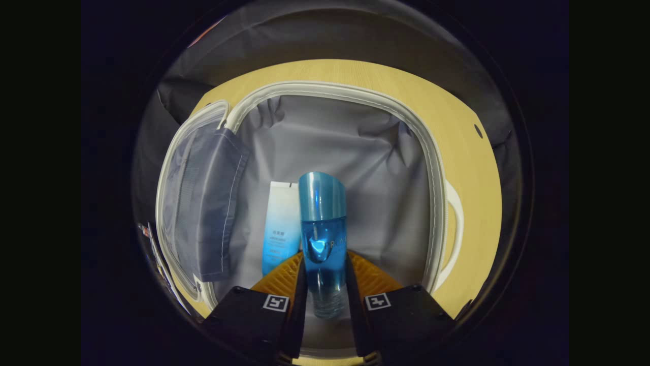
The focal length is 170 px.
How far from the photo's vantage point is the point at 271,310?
6.1 cm

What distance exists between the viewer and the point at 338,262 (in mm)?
115

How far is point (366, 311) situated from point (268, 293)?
5.8 cm

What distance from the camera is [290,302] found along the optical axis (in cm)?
7.2

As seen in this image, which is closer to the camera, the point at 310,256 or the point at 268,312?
the point at 268,312

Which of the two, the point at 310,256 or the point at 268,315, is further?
the point at 310,256

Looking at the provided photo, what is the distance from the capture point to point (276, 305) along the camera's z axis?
6.6cm

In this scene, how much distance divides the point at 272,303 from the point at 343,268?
0.065 m

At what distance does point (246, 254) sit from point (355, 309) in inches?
5.68

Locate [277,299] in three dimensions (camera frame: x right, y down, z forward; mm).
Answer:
(-24, 61, 71)

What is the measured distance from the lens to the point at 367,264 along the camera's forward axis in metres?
0.115

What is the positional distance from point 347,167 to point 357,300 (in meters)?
0.145

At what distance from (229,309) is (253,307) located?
0.045ft

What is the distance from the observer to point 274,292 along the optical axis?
82mm

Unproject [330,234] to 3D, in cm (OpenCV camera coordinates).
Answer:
(0.5, 2.8, 11.4)

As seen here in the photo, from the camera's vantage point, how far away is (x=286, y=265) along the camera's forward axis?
0.117m

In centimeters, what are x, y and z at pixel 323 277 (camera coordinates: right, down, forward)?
(0.0, 6.7, 11.2)

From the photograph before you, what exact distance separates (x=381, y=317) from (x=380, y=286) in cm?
3.1

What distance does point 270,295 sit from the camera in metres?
0.073

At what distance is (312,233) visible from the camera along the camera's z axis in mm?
113
